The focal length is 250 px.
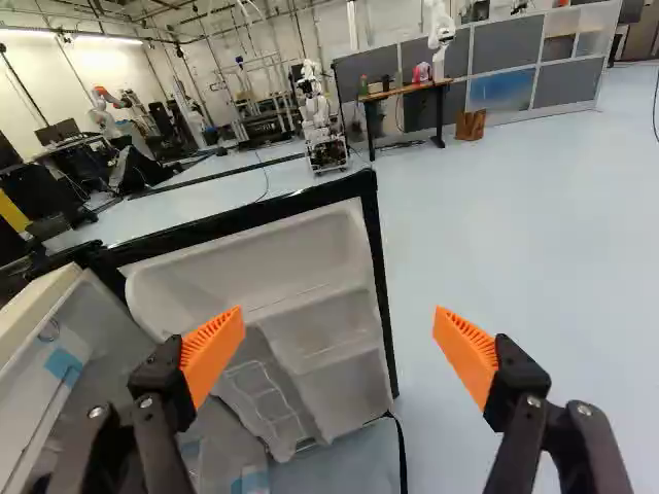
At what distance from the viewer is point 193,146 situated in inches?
259.21

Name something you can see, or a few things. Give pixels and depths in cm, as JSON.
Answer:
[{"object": "door", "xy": [277, 279], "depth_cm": 43.2}]

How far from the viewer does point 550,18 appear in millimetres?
2669

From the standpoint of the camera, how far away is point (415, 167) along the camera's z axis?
2.675 meters

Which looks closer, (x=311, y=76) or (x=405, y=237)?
(x=405, y=237)

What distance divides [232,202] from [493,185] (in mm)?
2668

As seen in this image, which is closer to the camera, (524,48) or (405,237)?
(405,237)

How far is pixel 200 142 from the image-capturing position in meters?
6.585

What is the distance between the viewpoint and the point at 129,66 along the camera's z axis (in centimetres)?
564.9

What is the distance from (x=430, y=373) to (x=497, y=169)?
2148mm

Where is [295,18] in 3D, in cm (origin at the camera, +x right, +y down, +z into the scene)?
(-106.1, -568.7, 573.2)

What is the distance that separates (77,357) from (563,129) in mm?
4208

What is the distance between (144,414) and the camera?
97 mm

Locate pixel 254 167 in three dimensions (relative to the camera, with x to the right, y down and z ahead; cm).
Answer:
(-138.8, -147.1, 402.0)

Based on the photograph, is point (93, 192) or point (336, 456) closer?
point (336, 456)

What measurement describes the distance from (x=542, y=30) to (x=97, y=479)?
452.0 cm

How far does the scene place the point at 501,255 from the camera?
1363 millimetres

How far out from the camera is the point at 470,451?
709 millimetres
